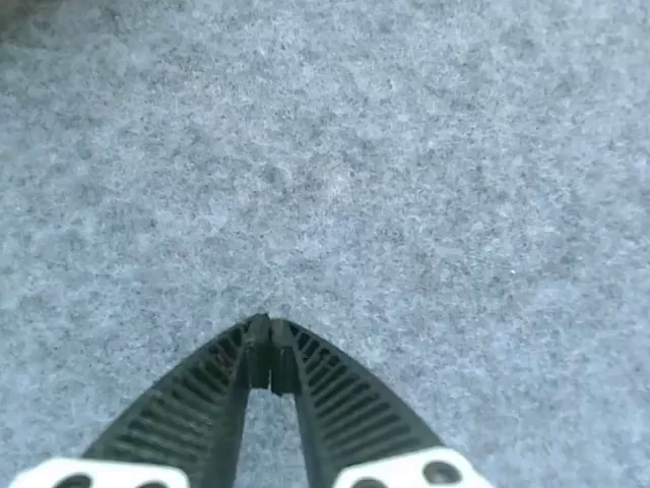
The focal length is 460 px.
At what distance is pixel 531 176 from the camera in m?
0.141

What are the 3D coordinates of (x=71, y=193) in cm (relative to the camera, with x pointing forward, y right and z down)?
(14.7, -7.9, -1.4)

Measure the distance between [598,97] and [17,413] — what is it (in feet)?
0.658

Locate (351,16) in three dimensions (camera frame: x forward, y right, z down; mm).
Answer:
(152, 11, -72)

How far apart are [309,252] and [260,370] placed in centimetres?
4.2

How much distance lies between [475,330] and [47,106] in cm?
15.4

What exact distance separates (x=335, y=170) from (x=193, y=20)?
7.1 cm

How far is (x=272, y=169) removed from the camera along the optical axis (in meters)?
0.145

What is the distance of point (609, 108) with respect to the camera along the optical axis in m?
0.143

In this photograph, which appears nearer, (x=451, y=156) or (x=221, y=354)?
(x=221, y=354)

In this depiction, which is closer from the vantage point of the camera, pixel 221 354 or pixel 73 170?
pixel 221 354

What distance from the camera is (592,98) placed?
0.471 ft

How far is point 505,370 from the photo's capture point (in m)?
0.133

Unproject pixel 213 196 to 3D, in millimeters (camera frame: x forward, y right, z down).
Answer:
(145, -33, -13)

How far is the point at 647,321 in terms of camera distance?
13.2cm

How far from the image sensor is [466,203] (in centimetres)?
14.0

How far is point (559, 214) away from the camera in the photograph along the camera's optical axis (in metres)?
0.138

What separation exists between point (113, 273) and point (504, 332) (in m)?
0.118

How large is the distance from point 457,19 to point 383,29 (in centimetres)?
2.4

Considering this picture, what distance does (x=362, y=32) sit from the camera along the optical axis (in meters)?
0.151

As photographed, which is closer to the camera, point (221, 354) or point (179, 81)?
point (221, 354)
